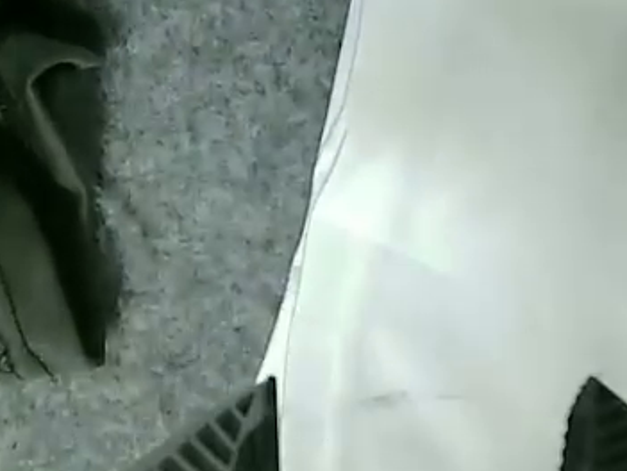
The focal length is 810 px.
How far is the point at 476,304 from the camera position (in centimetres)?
17.5

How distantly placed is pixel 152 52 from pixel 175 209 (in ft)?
0.11

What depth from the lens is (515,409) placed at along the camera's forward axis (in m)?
0.19

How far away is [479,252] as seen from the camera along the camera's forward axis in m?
0.17

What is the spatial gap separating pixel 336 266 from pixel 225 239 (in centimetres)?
2.7

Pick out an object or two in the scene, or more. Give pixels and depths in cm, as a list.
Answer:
- flat white fabric shirt (583, 168): 17.5 cm

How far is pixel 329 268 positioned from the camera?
0.598 feet

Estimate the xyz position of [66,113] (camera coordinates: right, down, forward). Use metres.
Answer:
(-0.052, -0.026, 0.176)

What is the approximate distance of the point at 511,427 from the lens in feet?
0.62

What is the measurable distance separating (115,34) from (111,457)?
0.11 m

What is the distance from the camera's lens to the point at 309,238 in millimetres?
183

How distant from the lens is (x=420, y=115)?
0.567 feet

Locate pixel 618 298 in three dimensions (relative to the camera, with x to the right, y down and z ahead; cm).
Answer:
(6.8, 1.4, 17.9)

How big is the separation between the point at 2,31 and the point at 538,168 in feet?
0.38

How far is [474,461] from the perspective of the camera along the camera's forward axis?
0.19 meters
